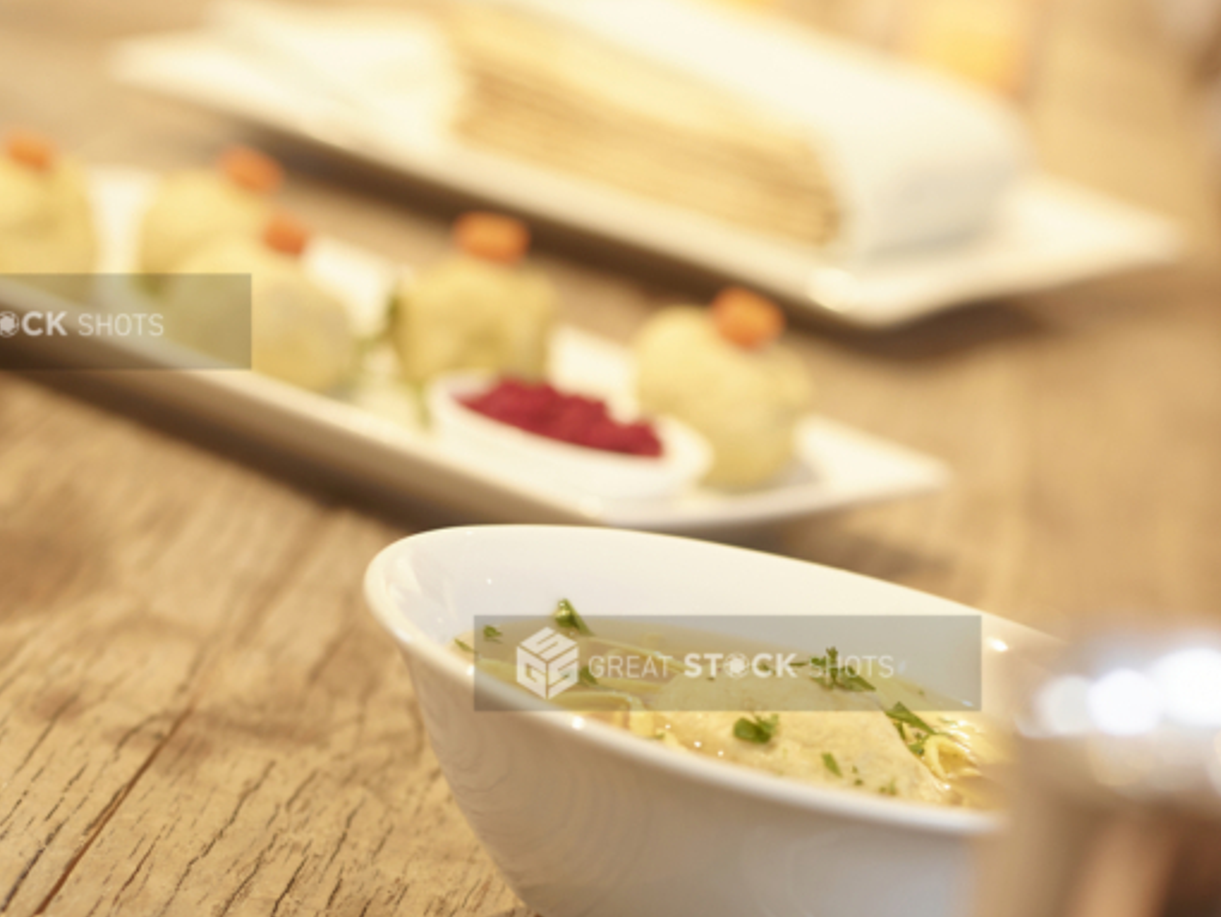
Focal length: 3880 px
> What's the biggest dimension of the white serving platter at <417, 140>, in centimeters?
31.4cm
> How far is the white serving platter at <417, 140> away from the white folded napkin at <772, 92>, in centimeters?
10.4cm
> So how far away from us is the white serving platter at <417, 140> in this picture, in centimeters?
111.5cm
